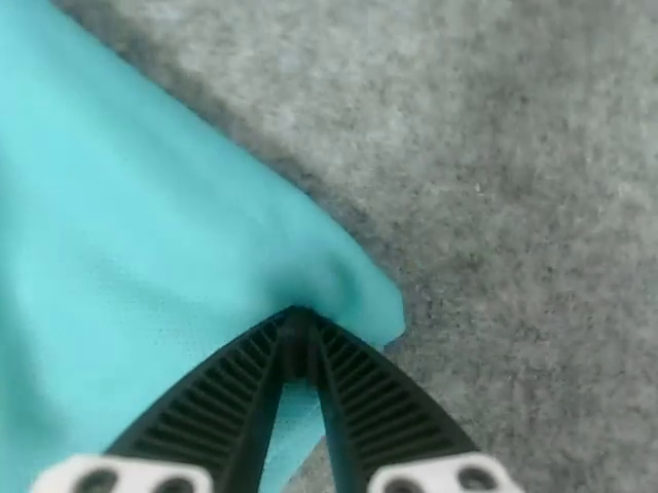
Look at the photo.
The camera sees the teal shirt at [155, 226] at a depth of 4.8 inches.
Measured from the camera, the spot at pixel [27, 201] is 4.7 inches away.
A straight line from the spot at pixel [606, 133] to the teal shirt at [155, 226] would be 5.1 inches long.
The spot at pixel [472, 298] sits 5.3 inches from the camera.
The distance from the camera to the spot at pixel [562, 282] comes out to 5.4 inches.
distance from the spot at pixel [472, 298] to the spot at pixel [373, 180] is roughly 1.8 inches
